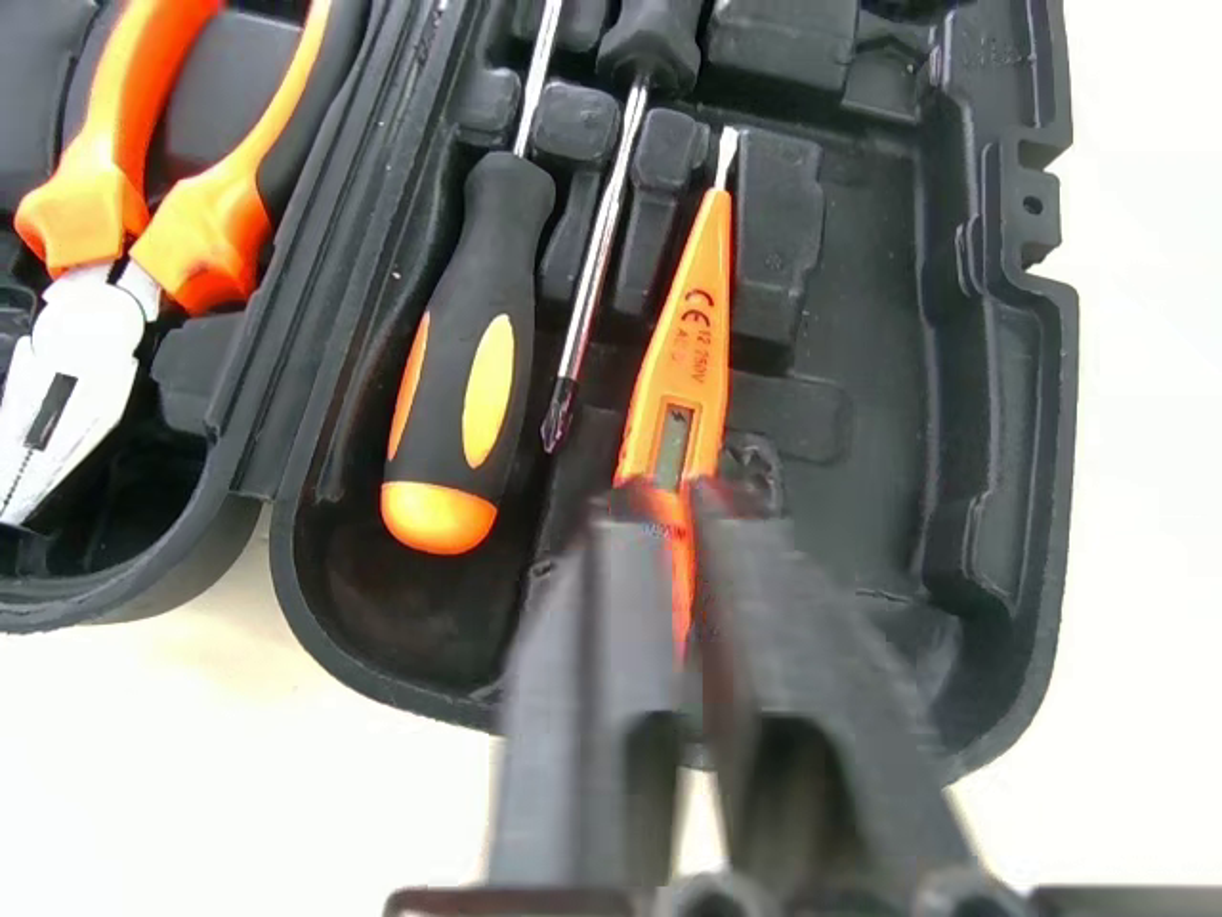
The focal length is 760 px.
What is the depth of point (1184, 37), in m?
0.22
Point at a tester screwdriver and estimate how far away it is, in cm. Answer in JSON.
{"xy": [455, 428], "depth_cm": 13.6}
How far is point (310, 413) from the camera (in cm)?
13.4
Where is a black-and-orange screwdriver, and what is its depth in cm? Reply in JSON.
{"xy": [680, 396], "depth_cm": 14.0}
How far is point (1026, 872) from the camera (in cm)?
14.8
